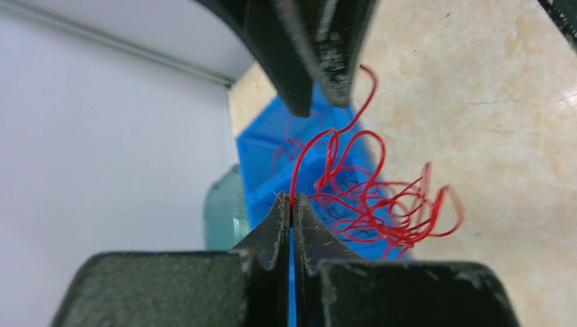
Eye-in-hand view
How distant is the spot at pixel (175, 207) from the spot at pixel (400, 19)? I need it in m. 0.63 meters.
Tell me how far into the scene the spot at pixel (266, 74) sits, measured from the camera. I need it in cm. 19 centimeters.
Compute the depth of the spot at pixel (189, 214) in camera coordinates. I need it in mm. 742 millimeters.
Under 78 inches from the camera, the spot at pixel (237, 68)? Yes.
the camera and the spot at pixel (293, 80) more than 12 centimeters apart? Yes.
